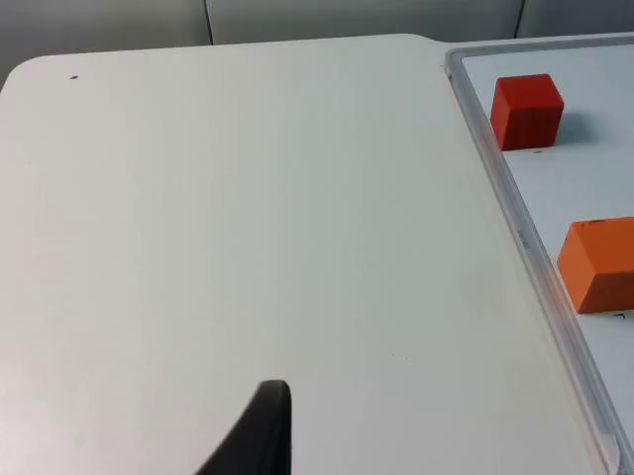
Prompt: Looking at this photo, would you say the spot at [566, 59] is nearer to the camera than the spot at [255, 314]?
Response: no

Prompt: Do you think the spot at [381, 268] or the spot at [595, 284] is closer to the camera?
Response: the spot at [595, 284]

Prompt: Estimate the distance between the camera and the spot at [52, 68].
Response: 72.9 cm

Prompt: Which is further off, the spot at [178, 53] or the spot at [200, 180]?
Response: the spot at [178, 53]

